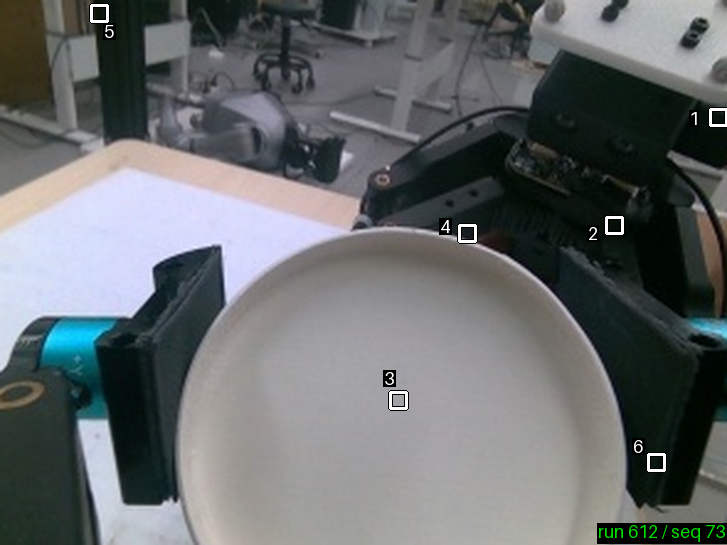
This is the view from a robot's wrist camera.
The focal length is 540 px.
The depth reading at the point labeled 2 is 0.17 m.
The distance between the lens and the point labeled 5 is 1.19 m.
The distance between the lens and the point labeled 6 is 0.08 m.
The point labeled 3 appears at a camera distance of 0.08 m.
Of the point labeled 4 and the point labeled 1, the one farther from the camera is the point labeled 4.
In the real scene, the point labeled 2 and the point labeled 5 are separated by 1.35 m, point to point.
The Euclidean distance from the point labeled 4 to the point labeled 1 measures 0.08 m.
